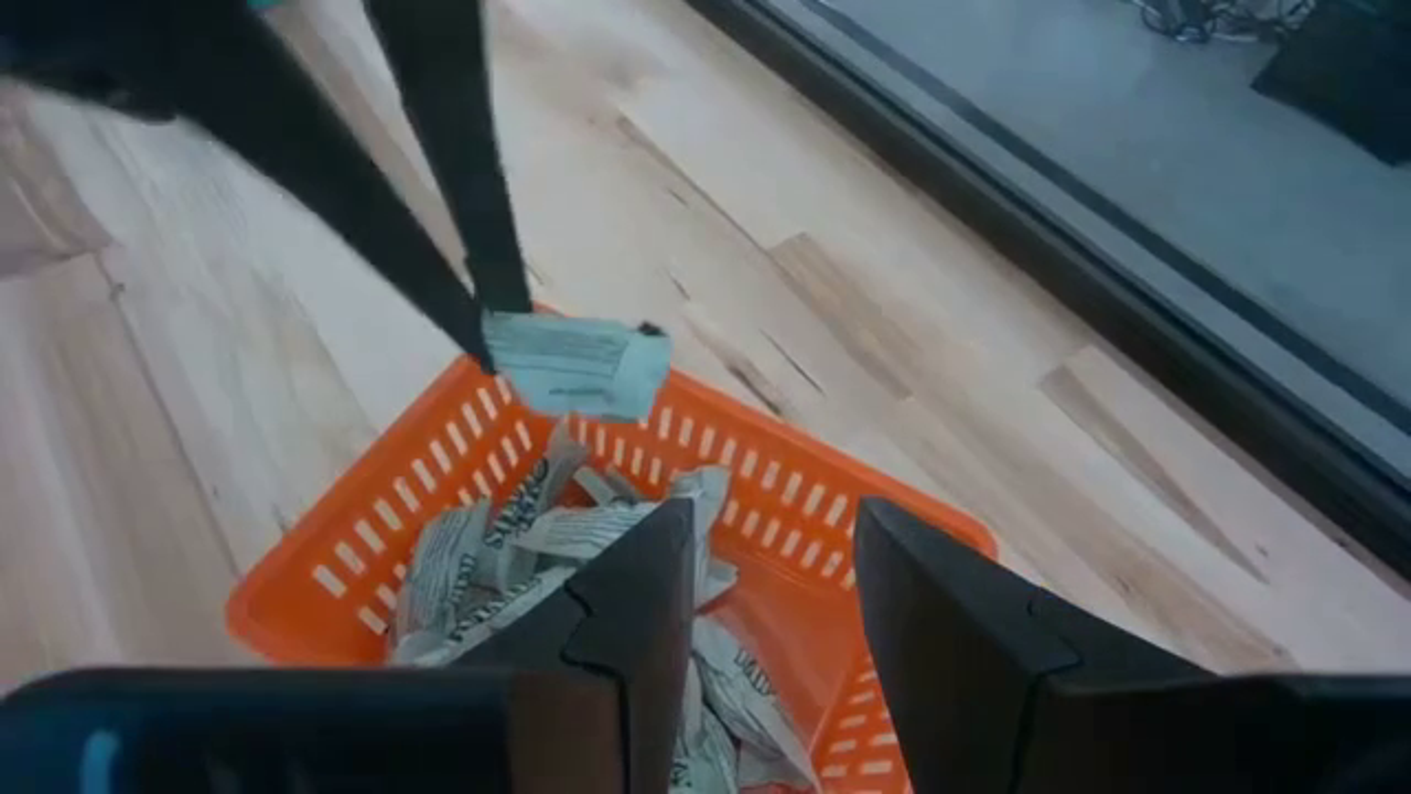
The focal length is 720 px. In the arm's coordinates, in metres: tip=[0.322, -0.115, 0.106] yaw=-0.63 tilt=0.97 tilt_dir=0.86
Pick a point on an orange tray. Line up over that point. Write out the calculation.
Orange tray: pixel (464, 444)
Going straight down, the gripper lands at: (704, 687)
Error right in the picture ≈ -0.072 m
Error up in the picture ≈ 0.061 m
Picture right, in the arm's axes = (cos(yaw), sin(yaw)) = (cos(-0.63), sin(-0.63)) = (0.808, -0.589)
Picture up, in the arm's axes = (-sin(yaw), cos(yaw)) = (0.589, 0.808)
Move = error right × picture right + error up × picture up = -0.072 × (0.808, -0.589) + 0.061 × (0.589, 0.808) = (-0.022, 0.092) m
Target = tip + move = (0.322, -0.115) + (-0.022, 0.092) = (0.300, -0.023) m
Length of the move = √((-0.022)² + 0.092²) = 0.095 m
Lined up already (within 0.02 m)? 0.095 ≥ 0.02, so no
